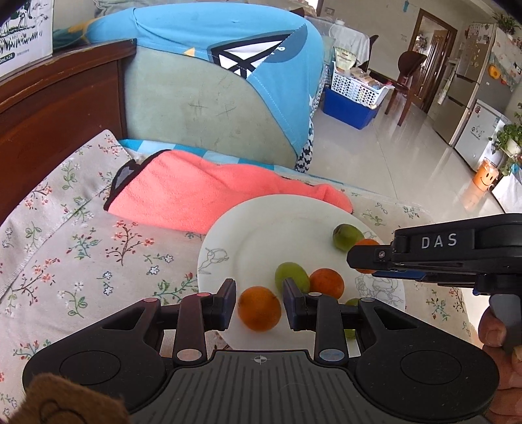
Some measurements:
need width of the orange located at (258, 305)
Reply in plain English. The breadth of the orange located at (258, 305) is about 0.033 m.
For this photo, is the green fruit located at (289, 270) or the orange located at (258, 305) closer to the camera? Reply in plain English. Weighing the green fruit located at (289, 270) against the orange located at (258, 305) for camera distance, the nearer is the orange.
